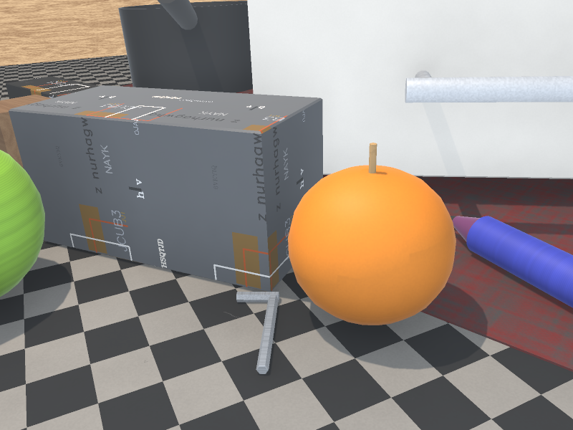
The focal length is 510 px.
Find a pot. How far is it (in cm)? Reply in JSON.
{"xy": [190, 46], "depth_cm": 55.6}
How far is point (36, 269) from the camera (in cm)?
23.6
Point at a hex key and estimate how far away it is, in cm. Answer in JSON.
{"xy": [267, 325], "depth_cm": 18.5}
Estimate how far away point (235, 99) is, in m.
0.23
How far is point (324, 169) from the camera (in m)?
0.29
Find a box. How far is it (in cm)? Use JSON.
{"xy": [175, 175], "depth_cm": 20.5}
